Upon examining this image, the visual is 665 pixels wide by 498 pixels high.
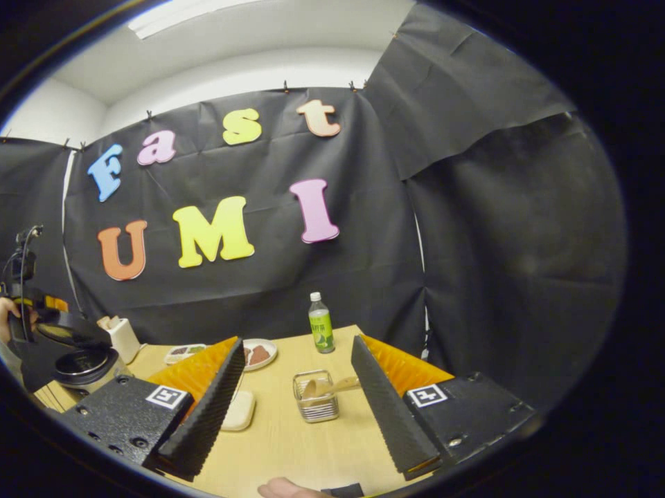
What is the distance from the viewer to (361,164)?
0.986 m

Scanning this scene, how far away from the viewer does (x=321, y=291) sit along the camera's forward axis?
3.123 ft

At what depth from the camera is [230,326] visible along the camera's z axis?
0.852 metres

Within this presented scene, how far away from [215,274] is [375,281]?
27.89 inches

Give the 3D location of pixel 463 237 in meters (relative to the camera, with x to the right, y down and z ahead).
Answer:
(0.502, -0.051, 0.738)

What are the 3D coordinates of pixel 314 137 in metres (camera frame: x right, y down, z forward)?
(-0.066, -0.620, 0.965)

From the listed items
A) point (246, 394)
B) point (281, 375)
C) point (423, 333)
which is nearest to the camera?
point (246, 394)

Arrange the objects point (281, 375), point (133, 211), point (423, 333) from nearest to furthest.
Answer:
point (281, 375)
point (133, 211)
point (423, 333)

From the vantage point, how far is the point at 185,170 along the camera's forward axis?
0.820 metres

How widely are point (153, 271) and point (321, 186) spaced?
2.895 feet

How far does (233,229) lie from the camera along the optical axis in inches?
35.14

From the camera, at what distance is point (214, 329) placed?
32.58 inches

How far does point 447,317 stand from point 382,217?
0.599m

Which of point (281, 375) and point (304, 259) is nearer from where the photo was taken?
point (281, 375)

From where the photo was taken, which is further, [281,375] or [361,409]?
[281,375]

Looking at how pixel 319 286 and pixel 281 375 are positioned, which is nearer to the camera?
pixel 281 375

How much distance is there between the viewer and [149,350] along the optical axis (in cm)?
60.0

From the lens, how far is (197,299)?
815 mm

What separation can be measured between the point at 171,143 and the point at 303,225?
0.850 metres

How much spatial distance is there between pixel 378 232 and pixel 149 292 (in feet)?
3.588

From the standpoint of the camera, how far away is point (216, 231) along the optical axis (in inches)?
34.31

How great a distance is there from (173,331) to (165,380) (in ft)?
3.292

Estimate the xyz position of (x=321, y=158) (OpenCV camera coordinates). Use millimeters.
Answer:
(-39, -476, 964)
